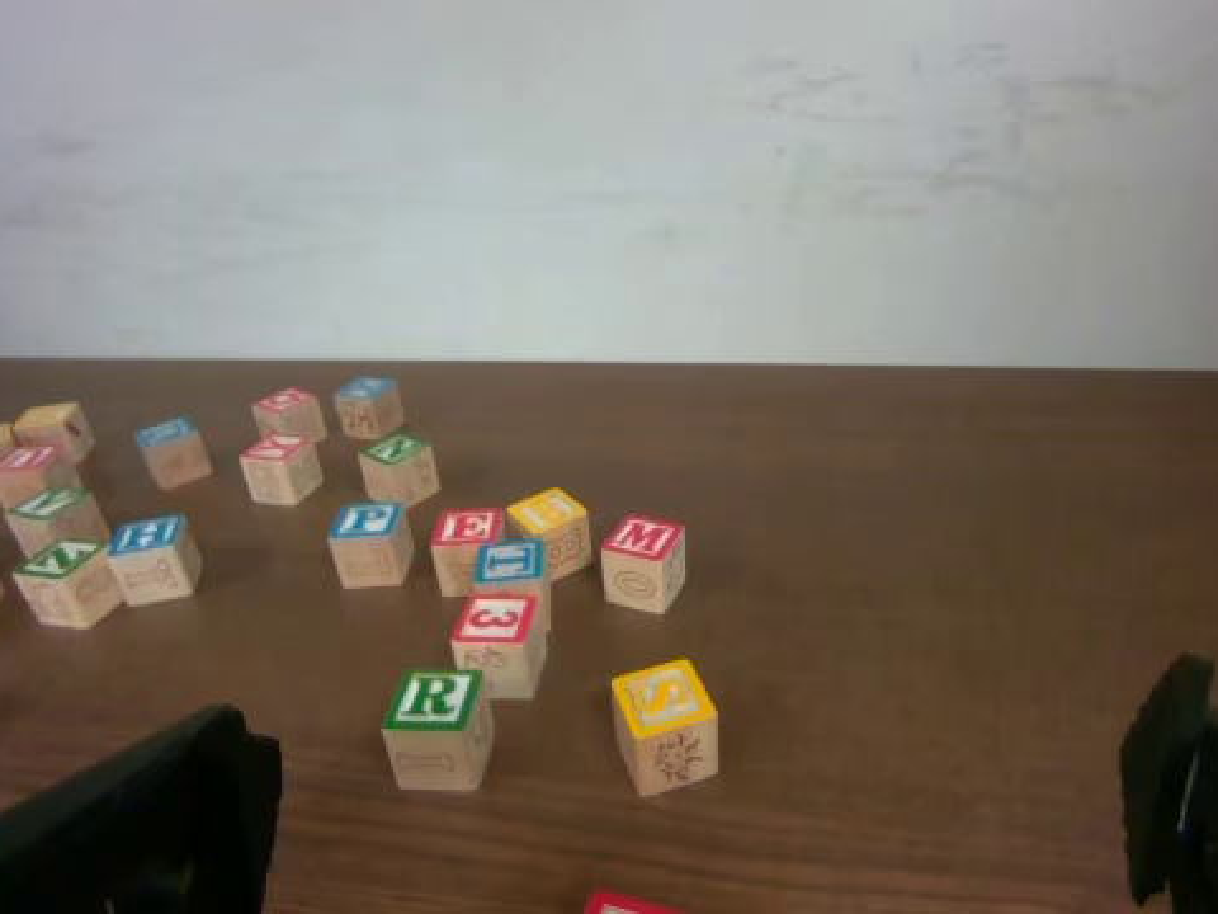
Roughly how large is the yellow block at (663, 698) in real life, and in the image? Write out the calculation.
Actual size ≈ 2.9 cm
Opposite edges: (623, 710), (701, 687)
Apparent size = sqrt((701 - 623)^2 + (710 - 687)^2) = 81 px
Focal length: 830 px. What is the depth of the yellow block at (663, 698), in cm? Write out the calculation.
Depth = focal length * actual size / apparent size = 830 * 2.9 / 81 = 29.7 cm
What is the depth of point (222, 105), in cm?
58.8
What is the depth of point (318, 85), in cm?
57.1
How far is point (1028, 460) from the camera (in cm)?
48.4
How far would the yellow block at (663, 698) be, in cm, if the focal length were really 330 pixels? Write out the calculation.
Depth = focal length * actual size / apparent size = 330 * 2.9 / 81 = 11.8 cm
